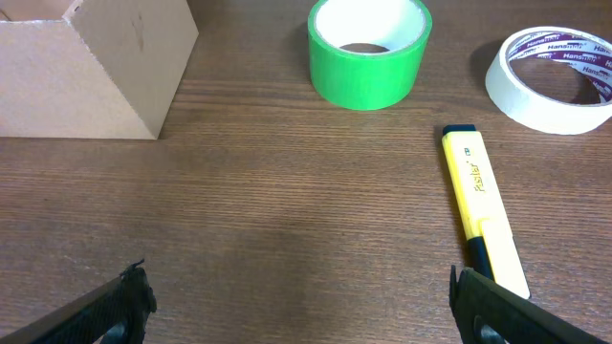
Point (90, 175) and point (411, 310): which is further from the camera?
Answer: point (90, 175)
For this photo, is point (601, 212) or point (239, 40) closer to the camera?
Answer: point (601, 212)
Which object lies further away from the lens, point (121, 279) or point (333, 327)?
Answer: point (333, 327)
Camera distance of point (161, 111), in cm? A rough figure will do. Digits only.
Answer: 25
